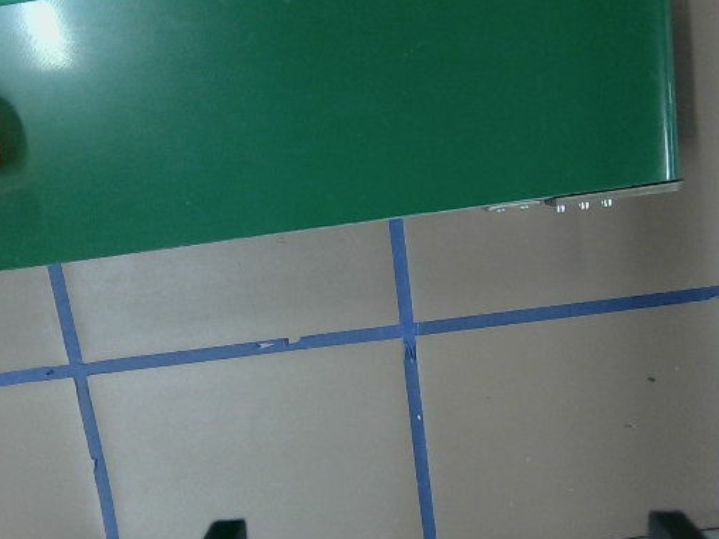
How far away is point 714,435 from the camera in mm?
481

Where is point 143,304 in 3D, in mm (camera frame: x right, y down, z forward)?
(-156, 26, 485)

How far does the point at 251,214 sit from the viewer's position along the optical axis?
0.40m

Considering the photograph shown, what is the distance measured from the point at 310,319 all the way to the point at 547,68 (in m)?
0.23

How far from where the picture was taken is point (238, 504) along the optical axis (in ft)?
1.67

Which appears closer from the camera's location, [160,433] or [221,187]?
[221,187]

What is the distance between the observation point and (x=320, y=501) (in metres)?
0.51

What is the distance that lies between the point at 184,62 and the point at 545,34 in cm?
20.7

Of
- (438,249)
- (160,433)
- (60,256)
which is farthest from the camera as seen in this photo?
(160,433)

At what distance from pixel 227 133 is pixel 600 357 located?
0.30m

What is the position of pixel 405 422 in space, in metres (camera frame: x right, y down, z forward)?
(0.035, 0.115, 0.491)

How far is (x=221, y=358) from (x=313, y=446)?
96 millimetres

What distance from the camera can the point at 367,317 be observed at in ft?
1.57

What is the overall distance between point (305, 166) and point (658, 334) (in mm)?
285

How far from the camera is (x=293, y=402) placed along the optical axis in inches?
19.39

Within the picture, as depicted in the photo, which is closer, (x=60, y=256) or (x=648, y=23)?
(x=648, y=23)

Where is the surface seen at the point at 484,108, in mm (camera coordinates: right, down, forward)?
(73, -93, 382)

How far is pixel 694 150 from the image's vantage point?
44.8 cm

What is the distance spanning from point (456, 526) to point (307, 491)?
0.390 feet

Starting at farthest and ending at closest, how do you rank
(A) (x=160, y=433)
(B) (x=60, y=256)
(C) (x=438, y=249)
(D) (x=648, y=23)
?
(A) (x=160, y=433)
(C) (x=438, y=249)
(B) (x=60, y=256)
(D) (x=648, y=23)

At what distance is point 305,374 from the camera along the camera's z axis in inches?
19.21

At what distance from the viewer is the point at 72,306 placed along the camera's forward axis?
48.8 centimetres

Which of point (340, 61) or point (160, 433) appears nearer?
point (340, 61)
